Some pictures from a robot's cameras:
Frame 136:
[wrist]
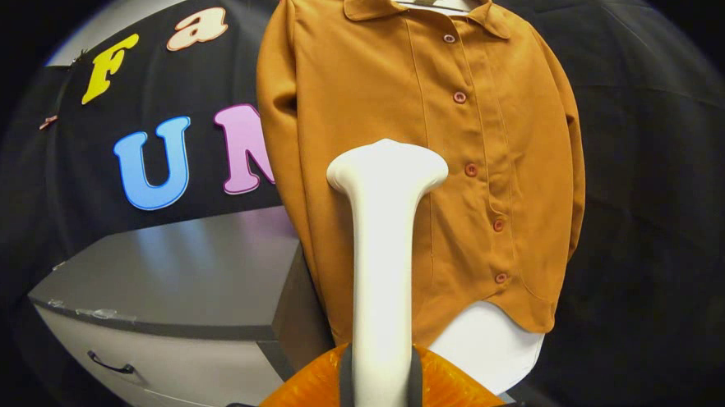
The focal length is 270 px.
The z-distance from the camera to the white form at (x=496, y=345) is thirty-two centimetres.
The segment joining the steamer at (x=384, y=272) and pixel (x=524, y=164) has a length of twenty-eight centimetres.
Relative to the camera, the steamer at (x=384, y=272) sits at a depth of thirteen centimetres.
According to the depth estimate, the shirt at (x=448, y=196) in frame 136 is twenty-nine centimetres from the camera.
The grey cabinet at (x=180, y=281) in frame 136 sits nineteen centimetres from the camera.
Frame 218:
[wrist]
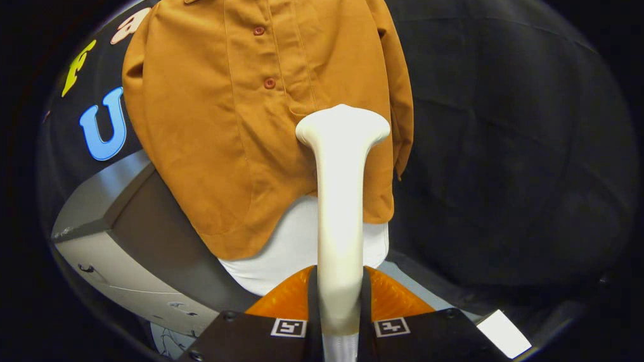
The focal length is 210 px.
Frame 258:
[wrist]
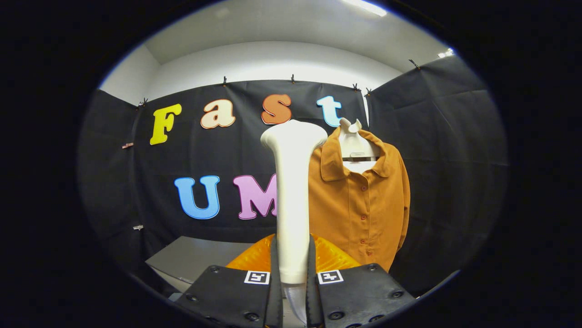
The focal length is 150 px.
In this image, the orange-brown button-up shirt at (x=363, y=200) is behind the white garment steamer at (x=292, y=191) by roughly twenty-four centimetres.
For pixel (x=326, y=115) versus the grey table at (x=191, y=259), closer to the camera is the grey table at (x=191, y=259).
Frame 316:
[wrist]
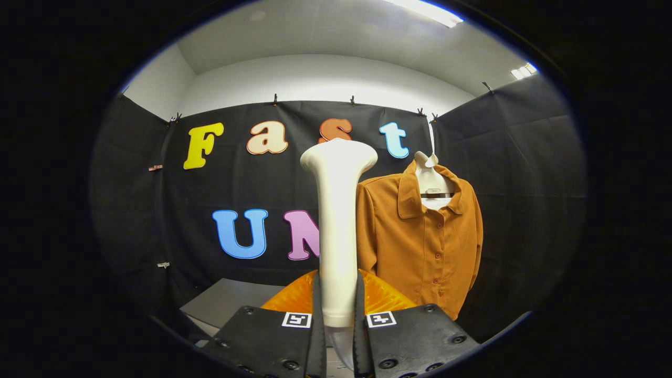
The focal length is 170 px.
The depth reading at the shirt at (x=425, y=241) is thirty-nine centimetres.
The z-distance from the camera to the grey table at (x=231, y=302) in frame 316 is thirty-three centimetres.
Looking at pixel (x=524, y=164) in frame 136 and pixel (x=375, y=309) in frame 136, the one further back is pixel (x=524, y=164) in frame 136.
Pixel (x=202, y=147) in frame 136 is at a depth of seventy-one centimetres.
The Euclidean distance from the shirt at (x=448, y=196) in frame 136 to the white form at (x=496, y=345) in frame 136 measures twenty-eight centimetres.
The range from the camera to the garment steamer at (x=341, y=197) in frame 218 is fourteen centimetres.
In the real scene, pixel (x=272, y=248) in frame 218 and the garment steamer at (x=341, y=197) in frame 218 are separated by twenty-six centimetres, point to point.
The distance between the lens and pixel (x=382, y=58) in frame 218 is twenty-six centimetres.
